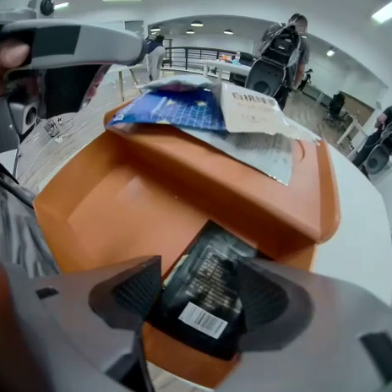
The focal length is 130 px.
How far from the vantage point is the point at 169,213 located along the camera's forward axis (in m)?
0.133

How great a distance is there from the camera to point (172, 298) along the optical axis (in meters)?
0.089

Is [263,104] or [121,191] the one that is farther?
[121,191]

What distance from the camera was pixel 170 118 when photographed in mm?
95

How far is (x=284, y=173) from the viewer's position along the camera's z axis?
86mm

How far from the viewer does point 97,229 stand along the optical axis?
121 millimetres

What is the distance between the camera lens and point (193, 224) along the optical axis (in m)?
0.128

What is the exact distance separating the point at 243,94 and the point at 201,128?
5.0 cm

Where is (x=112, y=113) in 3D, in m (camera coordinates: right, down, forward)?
(-0.097, -0.094, 0.116)

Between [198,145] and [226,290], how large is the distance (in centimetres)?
12.3

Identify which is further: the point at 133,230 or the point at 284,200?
the point at 133,230

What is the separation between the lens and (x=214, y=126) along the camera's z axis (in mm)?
94

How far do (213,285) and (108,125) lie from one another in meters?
0.168

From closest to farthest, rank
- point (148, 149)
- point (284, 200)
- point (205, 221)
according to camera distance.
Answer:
point (284, 200) < point (148, 149) < point (205, 221)

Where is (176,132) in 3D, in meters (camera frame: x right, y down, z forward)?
(-0.017, -0.056, 0.107)

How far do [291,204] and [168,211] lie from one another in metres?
0.112

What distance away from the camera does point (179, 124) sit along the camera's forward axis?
0.093m
